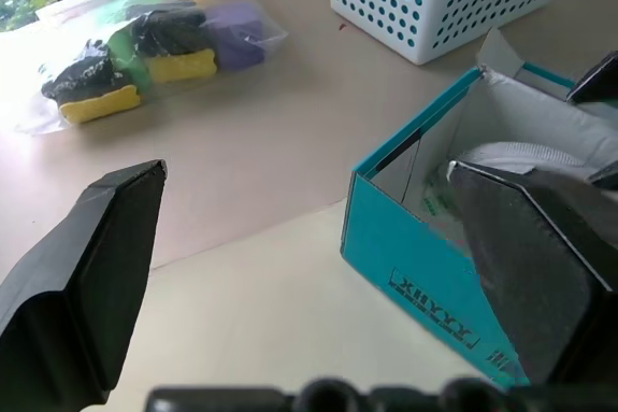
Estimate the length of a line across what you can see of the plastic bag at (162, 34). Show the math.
True size ~ 22.5 cm
Opposite edges: (39, 71), (258, 6)
Size in pixels = sqrt((258 - 39)**2 + (71 - 6)**2) = 228 px
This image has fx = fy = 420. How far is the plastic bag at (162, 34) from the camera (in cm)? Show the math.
Depth = focal length * true size / size in pixels = 420 * 22.5 / 228 = 41.4 cm
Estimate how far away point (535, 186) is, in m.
0.079
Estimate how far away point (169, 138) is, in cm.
38.7
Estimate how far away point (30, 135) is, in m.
0.389
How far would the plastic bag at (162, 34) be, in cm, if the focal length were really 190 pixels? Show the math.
Depth = focal length * true size / size in pixels = 190 * 22.5 / 228 = 18.8 cm
